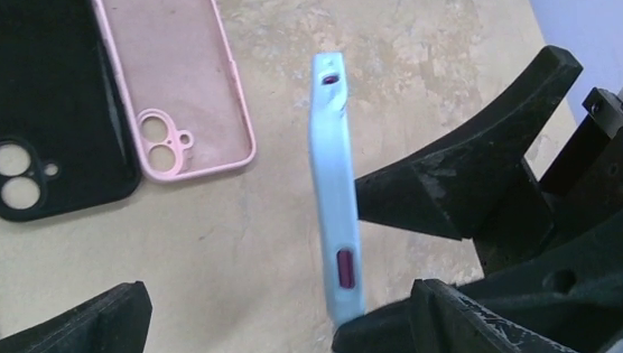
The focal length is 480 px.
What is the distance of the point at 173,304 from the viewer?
0.894 feet

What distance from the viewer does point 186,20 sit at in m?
0.315

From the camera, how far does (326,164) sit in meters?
0.142

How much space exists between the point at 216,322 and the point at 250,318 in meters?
0.022

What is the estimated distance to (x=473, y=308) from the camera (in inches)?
4.42

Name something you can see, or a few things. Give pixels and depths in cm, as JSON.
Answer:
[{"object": "light blue phone case", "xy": [334, 239], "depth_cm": 15.3}, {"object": "empty pink case", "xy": [171, 48], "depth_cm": 30.4}, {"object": "empty black case", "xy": [26, 71], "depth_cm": 25.4}]

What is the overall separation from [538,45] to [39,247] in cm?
53.5

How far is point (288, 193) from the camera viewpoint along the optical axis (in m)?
0.331

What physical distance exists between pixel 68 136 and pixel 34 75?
3.6 centimetres

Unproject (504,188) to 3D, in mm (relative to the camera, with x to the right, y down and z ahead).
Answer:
(92, 6, 229)

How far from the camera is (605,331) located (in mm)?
148

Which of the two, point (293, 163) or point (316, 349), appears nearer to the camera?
point (316, 349)

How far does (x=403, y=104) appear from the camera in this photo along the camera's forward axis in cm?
41.3

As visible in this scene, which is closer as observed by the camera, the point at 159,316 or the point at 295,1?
the point at 159,316

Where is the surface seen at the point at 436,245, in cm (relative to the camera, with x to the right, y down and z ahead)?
(10.3, 5.8, 39.7)

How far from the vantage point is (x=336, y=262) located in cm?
15.8

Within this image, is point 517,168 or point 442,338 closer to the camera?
point 442,338

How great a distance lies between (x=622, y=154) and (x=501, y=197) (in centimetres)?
6.8
